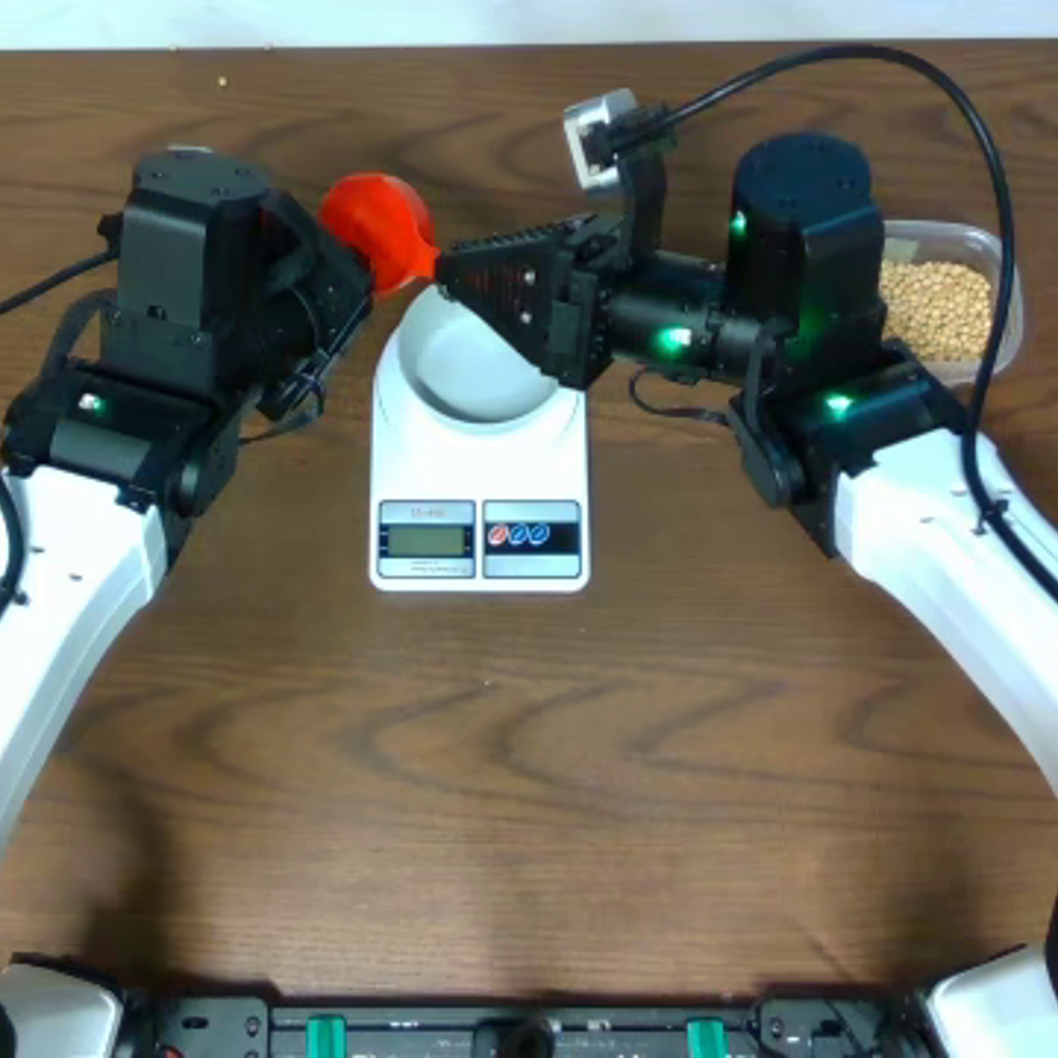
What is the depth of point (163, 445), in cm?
52.9
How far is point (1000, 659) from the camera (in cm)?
50.3
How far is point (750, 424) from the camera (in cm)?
60.8
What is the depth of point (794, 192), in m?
0.574
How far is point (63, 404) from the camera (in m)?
0.539
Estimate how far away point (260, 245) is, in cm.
57.7
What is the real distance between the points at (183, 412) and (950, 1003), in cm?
46.9
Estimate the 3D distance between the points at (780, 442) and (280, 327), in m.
0.237
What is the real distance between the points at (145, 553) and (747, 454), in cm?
28.1
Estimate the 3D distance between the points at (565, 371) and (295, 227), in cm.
15.0
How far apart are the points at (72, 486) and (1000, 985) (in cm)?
46.2
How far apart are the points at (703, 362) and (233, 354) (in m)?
0.230
